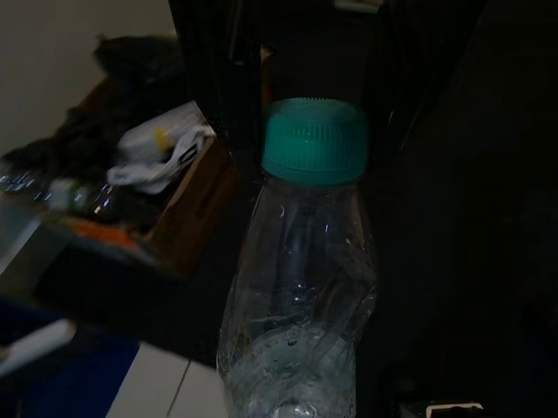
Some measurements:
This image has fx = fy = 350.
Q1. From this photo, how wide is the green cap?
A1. Maybe 2.5 centimetres.

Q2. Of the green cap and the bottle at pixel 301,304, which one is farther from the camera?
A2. The bottle.

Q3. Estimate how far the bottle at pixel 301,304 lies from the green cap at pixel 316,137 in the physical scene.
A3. It comes to 5.6 centimetres.

